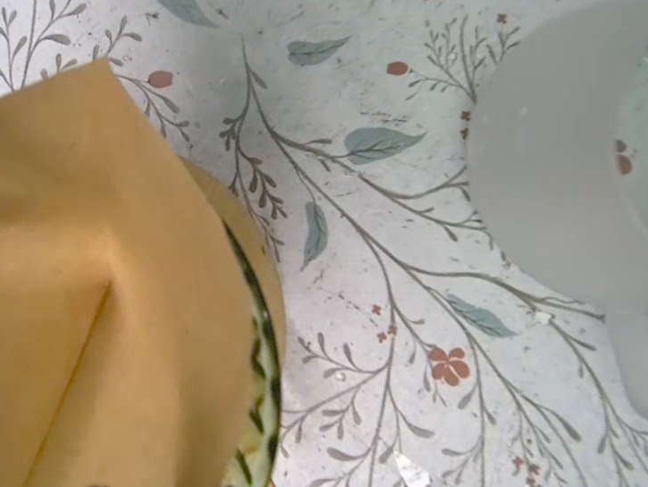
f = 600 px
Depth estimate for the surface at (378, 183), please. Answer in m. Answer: Roughly 0.265 m.
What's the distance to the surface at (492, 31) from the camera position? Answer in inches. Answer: About 10.4 in.
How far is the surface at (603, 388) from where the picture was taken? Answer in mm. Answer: Estimated at 277 mm.
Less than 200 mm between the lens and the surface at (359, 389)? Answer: No.
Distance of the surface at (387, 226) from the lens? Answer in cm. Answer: Approximately 26.7 cm.
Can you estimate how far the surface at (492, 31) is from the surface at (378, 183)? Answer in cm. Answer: approx 7.3 cm
